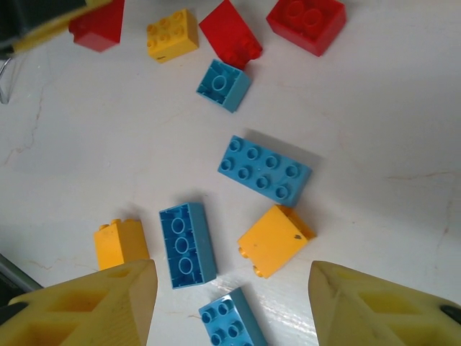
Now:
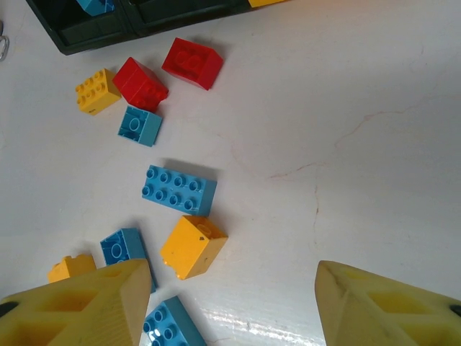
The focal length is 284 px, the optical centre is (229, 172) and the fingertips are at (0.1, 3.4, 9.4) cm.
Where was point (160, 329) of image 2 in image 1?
[223, 324]
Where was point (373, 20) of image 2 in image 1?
out of view
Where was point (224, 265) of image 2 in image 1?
[306, 266]
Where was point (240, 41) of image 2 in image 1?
[373, 0]
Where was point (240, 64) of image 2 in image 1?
[369, 30]
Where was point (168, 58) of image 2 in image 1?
[277, 8]
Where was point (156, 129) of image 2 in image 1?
[243, 92]
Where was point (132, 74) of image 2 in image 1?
[227, 21]
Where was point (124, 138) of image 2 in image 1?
[203, 96]
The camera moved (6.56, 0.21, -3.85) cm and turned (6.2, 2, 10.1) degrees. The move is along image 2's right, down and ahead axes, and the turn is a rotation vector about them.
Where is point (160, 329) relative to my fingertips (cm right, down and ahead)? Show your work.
In image 1: (223, 324)
Lens distortion: small
Without the rotation = (223, 324) rotated by (-6.2, -2, -10.1) degrees = (244, 365)
Disparity in x = 244 − 160 = 84 px
Pixels from centre = 244 − 229 = 15 px
Depth = (focal length × move right − pixels from centre × move ahead) / disparity = (284 × 6.56 − 15 × (-3.85)) / 84 = (1863.04 − (-57.75)) / 84 = 1920.79 / 84 = 22.9 cm
Right of the camera = (x − centre x) × depth / focal length = (160 − 229) × 22.9 / 284 = -5.6 cm
Down from the camera = (y − centre y) × depth / focal length = (329 − 172) × 22.9 / 284 = 12.7 cm
Offset = (right, down, depth) − fingertips = (-5.6, 12.7, 22.9) − (0.1, 3.4, 9.4) = (-5.7, 9.3, 13.5) cm
Would the fingertips close on that exact spot? no
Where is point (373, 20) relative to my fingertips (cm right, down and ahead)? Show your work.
In image 1: out of view, so can't triangulate
Estimated depth ≈ 20.9 cm
Right of the camera ≈ 10.8 cm
Down from the camera ≈ -11.4 cm
Offset = (right, down, depth) − fingertips = (10.8, -11.4, 20.9) − (0.1, 3.4, 9.4) = (10.7, -14.8, 11.5) cm
Would the fingertips close on that exact spot? no
